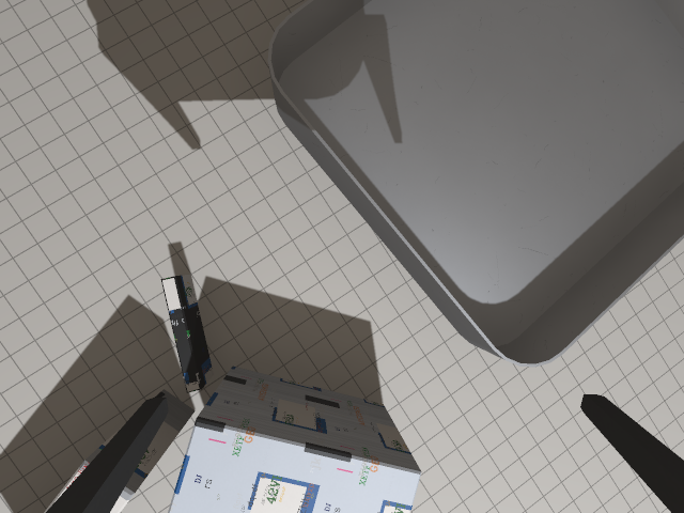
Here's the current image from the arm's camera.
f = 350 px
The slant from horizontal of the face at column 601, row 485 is 0°.
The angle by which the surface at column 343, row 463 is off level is 0°.
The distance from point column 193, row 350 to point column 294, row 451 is 7.5 centimetres.
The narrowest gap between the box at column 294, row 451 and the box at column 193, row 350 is 0.9 centimetres.
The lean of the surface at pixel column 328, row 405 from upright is 0°.
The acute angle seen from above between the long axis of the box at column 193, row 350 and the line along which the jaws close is 77°.
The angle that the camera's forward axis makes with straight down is 6°.
